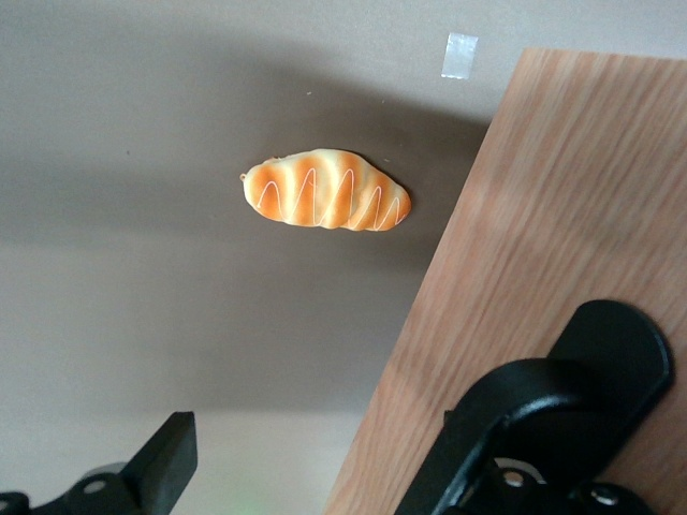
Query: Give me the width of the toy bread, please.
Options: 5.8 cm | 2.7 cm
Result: 5.8 cm
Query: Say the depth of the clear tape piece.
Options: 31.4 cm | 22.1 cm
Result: 31.4 cm
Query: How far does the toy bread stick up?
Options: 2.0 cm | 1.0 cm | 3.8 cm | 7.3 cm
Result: 3.8 cm
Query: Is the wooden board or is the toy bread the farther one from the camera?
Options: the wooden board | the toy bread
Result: the toy bread
